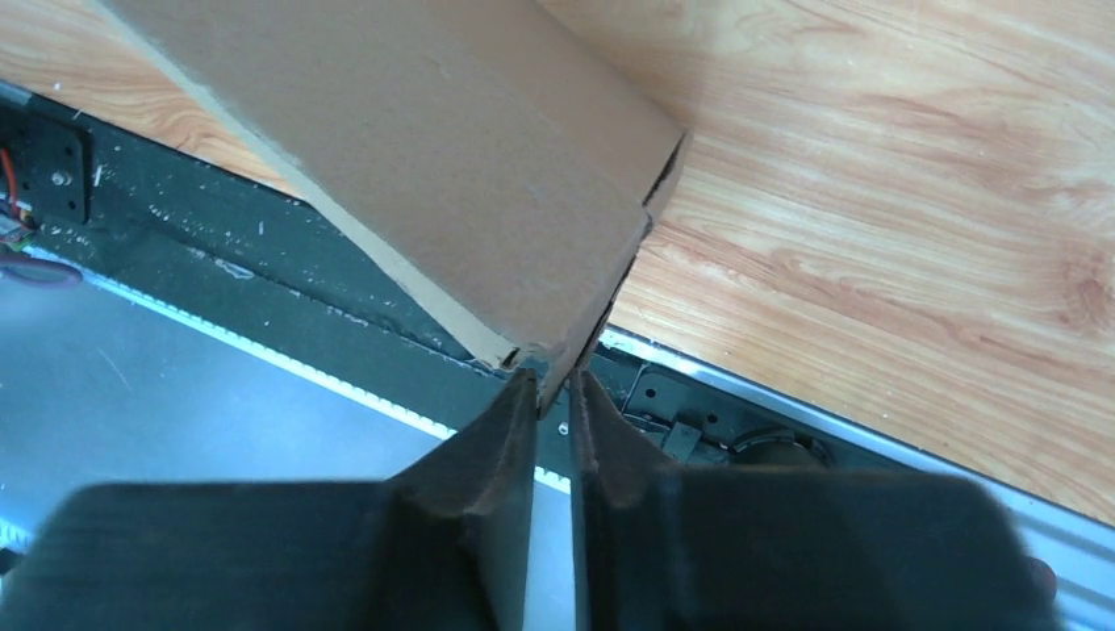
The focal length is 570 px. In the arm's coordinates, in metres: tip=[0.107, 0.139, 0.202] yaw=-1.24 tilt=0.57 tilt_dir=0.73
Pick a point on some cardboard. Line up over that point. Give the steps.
Cardboard: at (481, 154)
Where the gripper would land: (625, 231)
Gap right in the picture ≈ -0.020 m
Gap up in the picture ≈ 0.056 m
Picture right, in the arm's axes = (cos(yaw), sin(yaw)) = (cos(-1.24), sin(-1.24)) = (0.325, -0.946)
Picture up, in the arm's axes = (-sin(yaw), cos(yaw)) = (0.946, 0.325)
Move = gap right × picture right + gap up × picture up = -0.020 × (0.325, -0.946) + 0.056 × (0.946, 0.325) = (0.046, 0.037) m
New position = tip + move = (0.107, 0.139) + (0.046, 0.037) = (0.153, 0.176) m
Distance to move = √(0.046² + 0.037²) = 0.059 m
Lined up before the move (within 0.02 m)? 0.059 ≥ 0.02, so no
